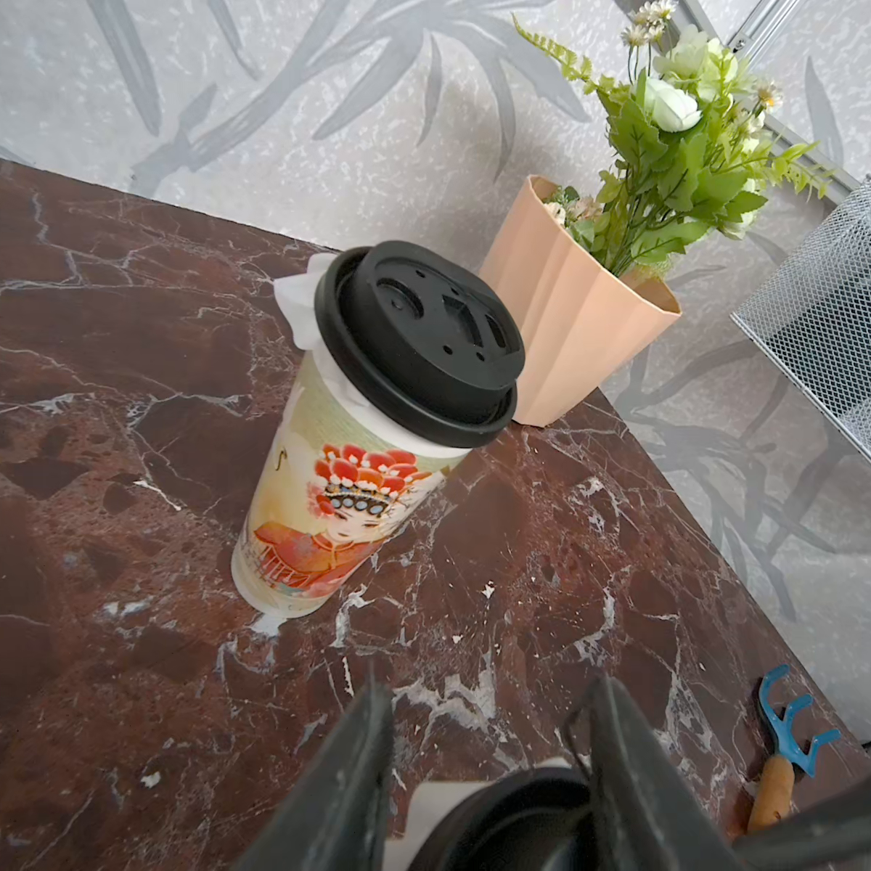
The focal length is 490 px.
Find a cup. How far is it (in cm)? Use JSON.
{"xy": [401, 397], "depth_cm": 16.1}
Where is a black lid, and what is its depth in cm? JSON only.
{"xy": [421, 337], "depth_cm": 16.9}
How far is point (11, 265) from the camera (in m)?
0.31
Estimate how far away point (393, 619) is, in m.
0.31
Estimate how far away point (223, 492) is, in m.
0.30
